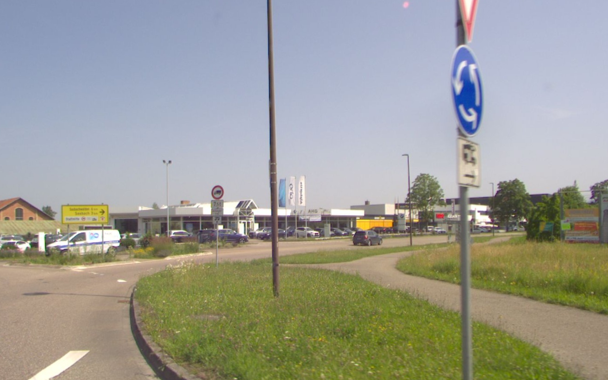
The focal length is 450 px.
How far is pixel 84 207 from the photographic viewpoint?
23112 millimetres

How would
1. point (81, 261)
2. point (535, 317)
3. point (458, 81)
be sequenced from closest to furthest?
point (458, 81) → point (535, 317) → point (81, 261)

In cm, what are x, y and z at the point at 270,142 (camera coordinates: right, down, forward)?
(-77, -102, 1020)

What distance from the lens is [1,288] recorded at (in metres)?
11.6

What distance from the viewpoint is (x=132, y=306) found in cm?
877

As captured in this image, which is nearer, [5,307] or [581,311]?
[5,307]

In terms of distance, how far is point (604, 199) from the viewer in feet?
122

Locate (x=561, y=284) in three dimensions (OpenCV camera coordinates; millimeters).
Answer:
(5810, 2092, 10858)

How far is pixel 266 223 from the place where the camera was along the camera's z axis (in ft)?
259

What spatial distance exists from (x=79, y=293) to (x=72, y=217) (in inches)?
545

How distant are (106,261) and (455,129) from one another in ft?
74.9

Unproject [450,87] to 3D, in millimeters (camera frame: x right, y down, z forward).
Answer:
(920, -618, 3056)

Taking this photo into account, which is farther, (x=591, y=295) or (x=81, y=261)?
(x=81, y=261)

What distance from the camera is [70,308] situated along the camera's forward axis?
28.0ft

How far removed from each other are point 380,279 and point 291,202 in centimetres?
4457

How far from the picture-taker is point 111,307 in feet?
29.0

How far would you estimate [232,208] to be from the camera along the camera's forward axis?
71.3m

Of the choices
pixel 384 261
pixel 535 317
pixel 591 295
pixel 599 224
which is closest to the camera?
pixel 535 317

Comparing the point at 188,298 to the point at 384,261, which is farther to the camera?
the point at 384,261

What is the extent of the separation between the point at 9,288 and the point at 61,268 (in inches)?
347

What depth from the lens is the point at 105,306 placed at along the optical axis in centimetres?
898

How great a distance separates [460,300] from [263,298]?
15.1 ft

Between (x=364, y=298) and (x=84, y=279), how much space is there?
33.5 feet
